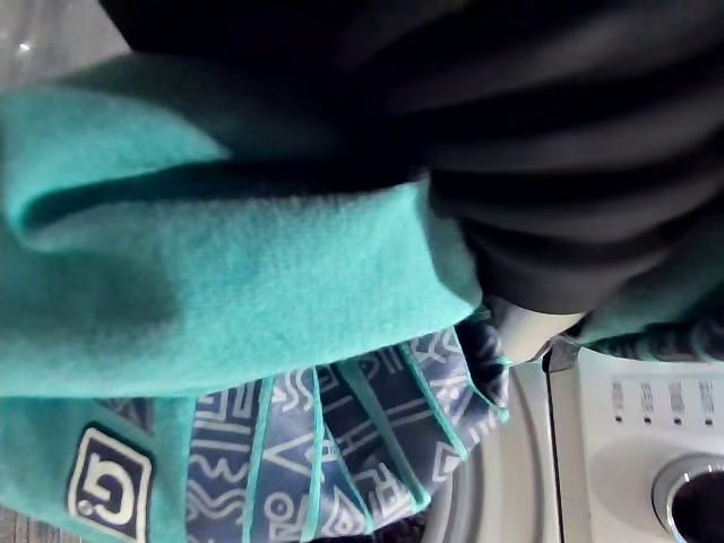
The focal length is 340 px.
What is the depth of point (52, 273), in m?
0.066
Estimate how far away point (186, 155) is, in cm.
6.8
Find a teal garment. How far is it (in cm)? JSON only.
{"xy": [166, 270], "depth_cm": 6.5}
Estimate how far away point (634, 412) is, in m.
0.284
